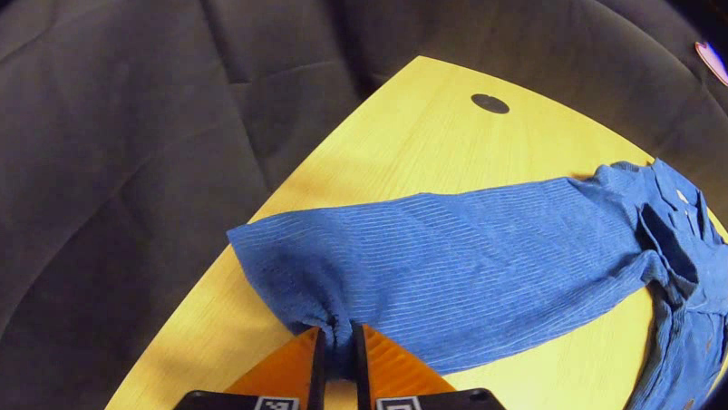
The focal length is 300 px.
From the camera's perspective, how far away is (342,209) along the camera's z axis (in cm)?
19.8

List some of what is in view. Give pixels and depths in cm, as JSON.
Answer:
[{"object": "yellow wooden table", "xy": [412, 141], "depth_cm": 26.5}]

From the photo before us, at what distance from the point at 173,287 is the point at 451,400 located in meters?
0.614

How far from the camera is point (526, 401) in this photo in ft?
0.373

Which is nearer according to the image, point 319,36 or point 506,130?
point 506,130

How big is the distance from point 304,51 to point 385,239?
0.483 metres

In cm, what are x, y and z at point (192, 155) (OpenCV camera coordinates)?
(-29.5, -10.5, 43.7)

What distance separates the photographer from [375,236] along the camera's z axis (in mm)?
186

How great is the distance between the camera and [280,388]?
0.075 meters

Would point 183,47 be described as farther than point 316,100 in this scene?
No

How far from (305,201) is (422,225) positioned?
0.087m

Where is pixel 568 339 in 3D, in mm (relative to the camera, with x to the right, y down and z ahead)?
(142, 97, 139)

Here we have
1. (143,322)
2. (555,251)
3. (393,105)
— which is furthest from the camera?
(143,322)

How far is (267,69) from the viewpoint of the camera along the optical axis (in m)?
0.468

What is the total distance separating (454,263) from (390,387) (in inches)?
4.36

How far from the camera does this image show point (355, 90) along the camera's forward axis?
0.616 metres

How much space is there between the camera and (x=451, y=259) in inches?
6.97

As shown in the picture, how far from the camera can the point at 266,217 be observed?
0.186 m
